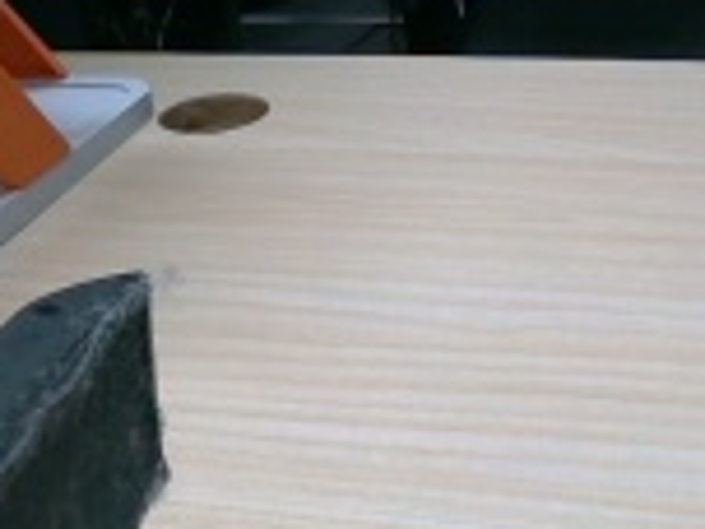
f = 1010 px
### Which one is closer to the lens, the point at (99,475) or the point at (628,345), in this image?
The nearer one is the point at (99,475).

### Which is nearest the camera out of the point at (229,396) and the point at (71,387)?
I'd say the point at (71,387).

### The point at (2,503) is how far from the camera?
6.8 centimeters from the camera.

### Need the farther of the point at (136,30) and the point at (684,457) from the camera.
The point at (136,30) is the farther one.

